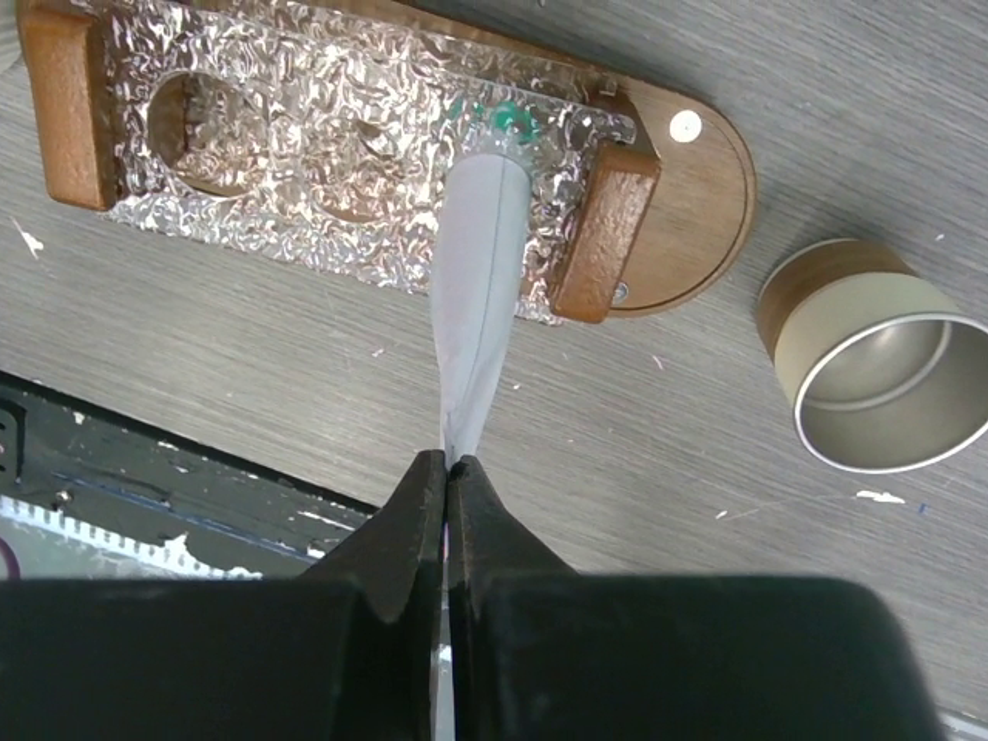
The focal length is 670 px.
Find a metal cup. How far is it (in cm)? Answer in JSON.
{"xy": [894, 369], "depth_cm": 31.0}
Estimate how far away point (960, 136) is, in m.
0.279
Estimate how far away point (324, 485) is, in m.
0.437
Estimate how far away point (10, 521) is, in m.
0.484
